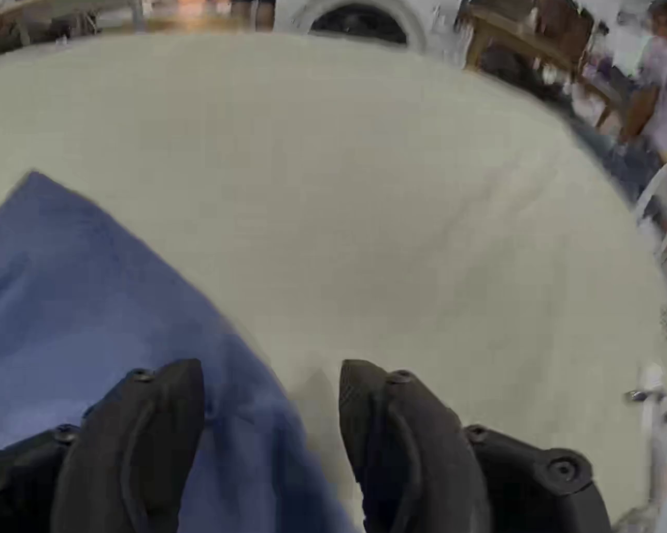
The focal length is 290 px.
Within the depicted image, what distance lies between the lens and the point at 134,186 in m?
0.20

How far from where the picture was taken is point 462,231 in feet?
0.67

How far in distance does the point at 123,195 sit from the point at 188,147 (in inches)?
2.81

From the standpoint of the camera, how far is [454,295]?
0.566ft

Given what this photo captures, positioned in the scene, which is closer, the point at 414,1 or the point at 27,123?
the point at 27,123

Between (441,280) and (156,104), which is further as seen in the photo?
(156,104)

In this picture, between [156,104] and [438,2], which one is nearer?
[156,104]

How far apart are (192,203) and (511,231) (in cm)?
26.1

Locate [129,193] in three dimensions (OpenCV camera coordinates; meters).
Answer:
(-0.168, -0.059, 0.200)

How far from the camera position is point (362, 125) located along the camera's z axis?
0.845 feet

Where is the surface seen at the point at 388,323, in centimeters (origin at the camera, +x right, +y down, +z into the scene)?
(2.9, 3.0, 15.3)

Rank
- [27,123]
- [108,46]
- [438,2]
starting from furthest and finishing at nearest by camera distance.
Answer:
[438,2]
[108,46]
[27,123]

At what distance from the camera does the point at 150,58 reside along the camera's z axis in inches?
11.39

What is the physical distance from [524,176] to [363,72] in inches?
9.81

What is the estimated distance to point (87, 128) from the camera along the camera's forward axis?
20.4cm

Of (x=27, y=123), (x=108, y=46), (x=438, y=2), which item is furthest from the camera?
(x=438, y=2)

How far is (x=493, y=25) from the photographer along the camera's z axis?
67.9 centimetres

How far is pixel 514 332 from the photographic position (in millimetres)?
169

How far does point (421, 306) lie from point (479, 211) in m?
0.11

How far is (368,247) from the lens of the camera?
6.95 inches

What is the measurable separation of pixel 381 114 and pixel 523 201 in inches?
6.63

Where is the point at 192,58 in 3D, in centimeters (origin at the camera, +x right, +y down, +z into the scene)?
(-18.0, -28.3, 29.9)

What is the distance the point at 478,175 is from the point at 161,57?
0.43 m
